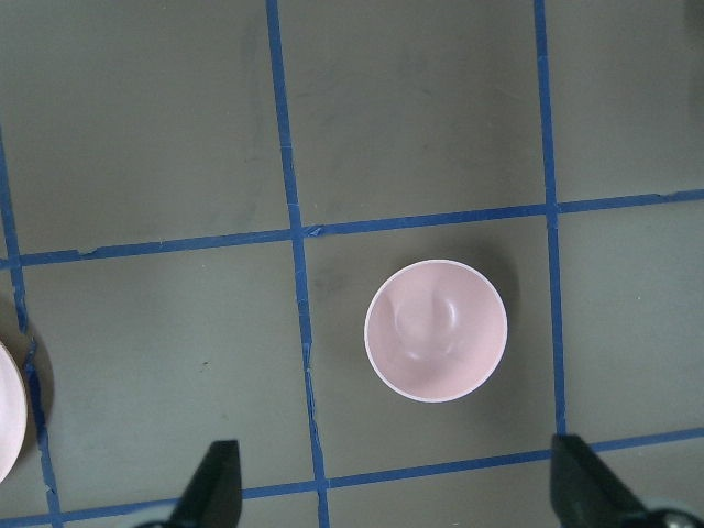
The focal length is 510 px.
### Can you tell if point (525, 438) is more than 30 centimetres away from the camera? Answer yes or no.
yes

### Determine the distance from point (183, 139) to point (216, 80). Report lengths in centimetres.
approx. 5.7 centimetres

### Estimate the distance from the camera to point (183, 139). Report lengths in centimetres.
approx. 43.5 centimetres

